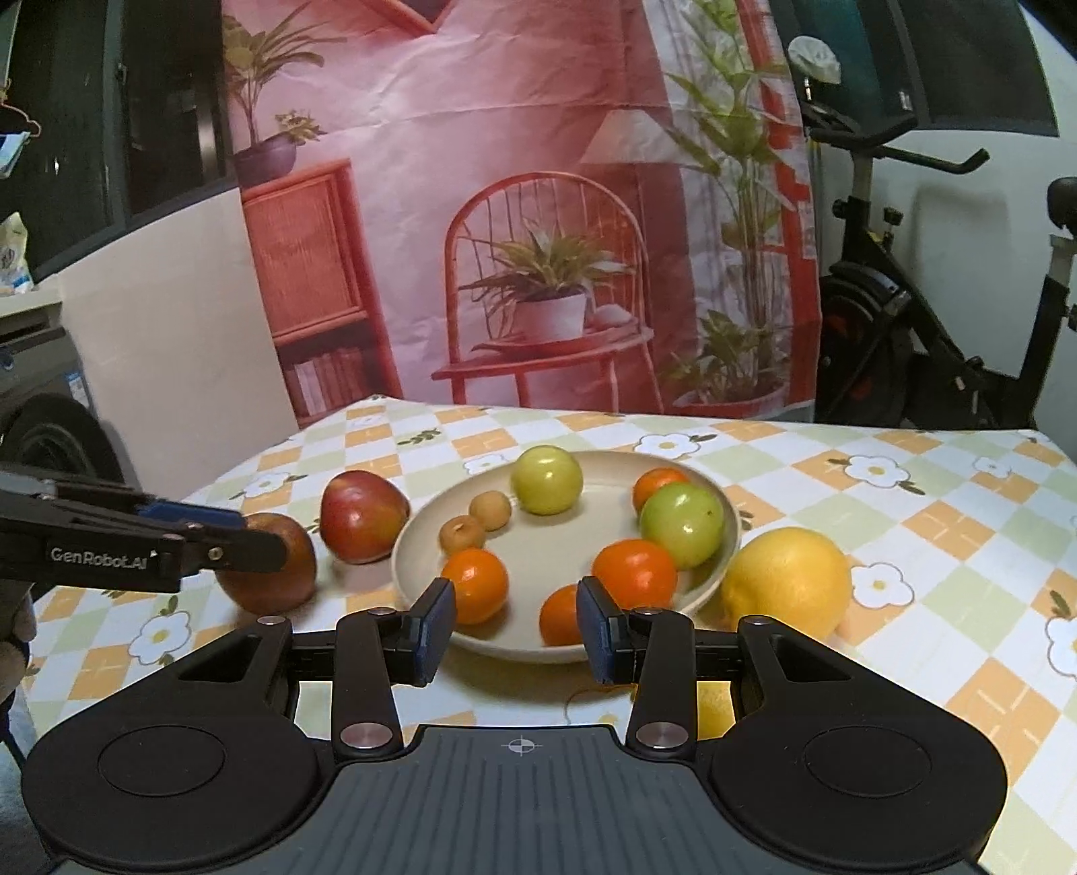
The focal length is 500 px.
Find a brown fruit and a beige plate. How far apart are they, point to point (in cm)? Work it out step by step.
Brown fruit: at (462, 533), depth ≈ 29.2 cm
Beige plate: at (544, 554), depth ≈ 30.1 cm
Offset in the image plane ≈ 5.0 cm
Depth offset = 30.1 − 29.2 = 0.9 cm
Distance = √(offset in the image plane² + depth offset²) = √(5.0² + 0.9²) = 5.1 cm
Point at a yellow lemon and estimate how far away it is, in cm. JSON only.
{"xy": [794, 575], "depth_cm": 17.9}
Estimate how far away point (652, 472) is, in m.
0.307
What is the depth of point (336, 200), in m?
0.761
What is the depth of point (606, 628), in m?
0.107
